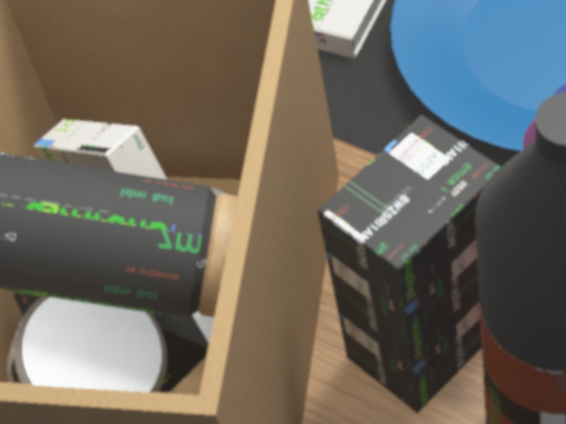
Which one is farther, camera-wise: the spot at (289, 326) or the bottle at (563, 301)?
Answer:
The spot at (289, 326)
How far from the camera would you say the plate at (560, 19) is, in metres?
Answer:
About 1.100 m
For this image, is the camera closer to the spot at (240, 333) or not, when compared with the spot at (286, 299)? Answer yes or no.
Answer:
Yes
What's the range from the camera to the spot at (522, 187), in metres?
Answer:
About 0.694 m
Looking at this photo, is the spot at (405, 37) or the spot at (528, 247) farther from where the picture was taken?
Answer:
The spot at (405, 37)
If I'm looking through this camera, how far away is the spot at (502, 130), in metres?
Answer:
About 1.032 m
